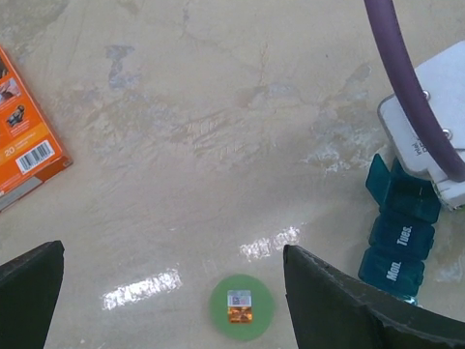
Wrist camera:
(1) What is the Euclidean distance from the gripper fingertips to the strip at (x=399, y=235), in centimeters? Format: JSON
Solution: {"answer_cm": 21.3}
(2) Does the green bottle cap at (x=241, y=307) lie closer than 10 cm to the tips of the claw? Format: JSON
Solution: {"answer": false}
